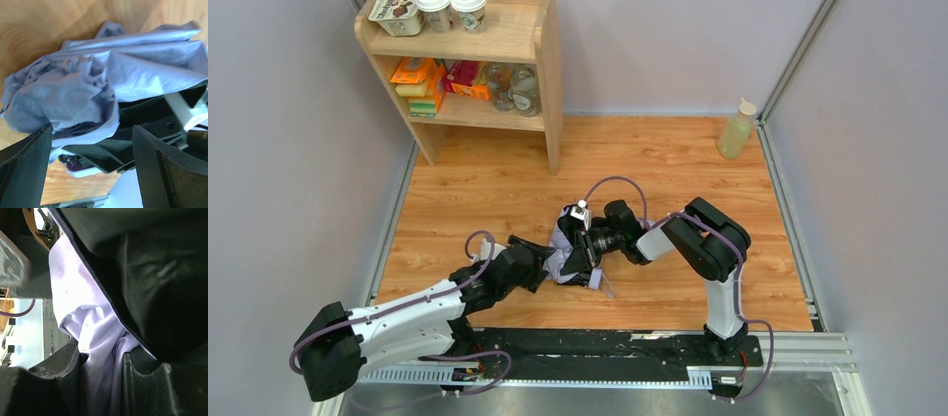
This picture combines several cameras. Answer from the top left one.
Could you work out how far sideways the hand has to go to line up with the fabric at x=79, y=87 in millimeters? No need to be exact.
9 mm to the left.
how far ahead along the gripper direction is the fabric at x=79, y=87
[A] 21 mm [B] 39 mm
[A] 21 mm
